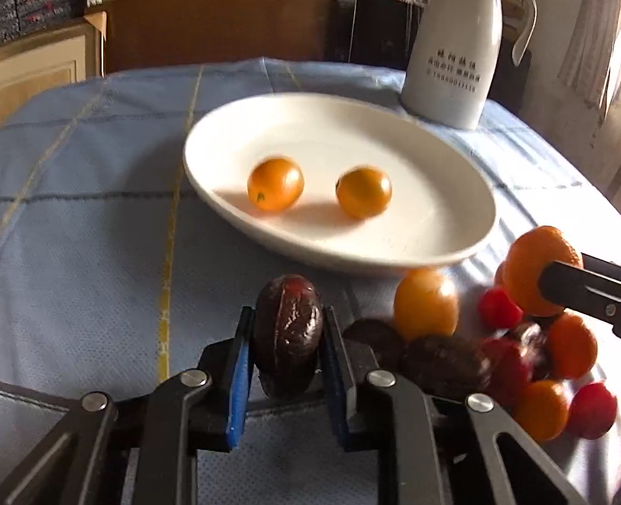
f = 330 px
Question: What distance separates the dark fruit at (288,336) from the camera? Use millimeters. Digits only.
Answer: 100

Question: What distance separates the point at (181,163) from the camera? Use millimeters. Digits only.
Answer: 264

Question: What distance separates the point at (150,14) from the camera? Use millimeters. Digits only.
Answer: 759

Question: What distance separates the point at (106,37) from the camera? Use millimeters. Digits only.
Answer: 735

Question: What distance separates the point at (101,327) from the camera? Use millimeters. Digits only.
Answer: 148

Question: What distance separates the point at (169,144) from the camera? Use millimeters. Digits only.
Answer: 285

